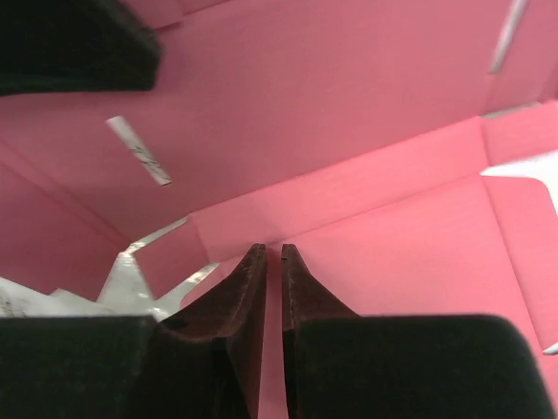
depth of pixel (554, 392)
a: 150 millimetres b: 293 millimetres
a
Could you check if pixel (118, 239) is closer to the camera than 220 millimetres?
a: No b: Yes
b
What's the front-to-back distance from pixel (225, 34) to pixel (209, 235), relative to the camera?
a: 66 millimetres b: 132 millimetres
a
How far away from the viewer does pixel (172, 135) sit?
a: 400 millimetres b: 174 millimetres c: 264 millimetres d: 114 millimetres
d
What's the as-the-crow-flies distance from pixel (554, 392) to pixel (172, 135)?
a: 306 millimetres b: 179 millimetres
b
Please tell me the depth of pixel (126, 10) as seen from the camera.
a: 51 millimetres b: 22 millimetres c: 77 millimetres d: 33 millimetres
c
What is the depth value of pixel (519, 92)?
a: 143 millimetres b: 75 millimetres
a
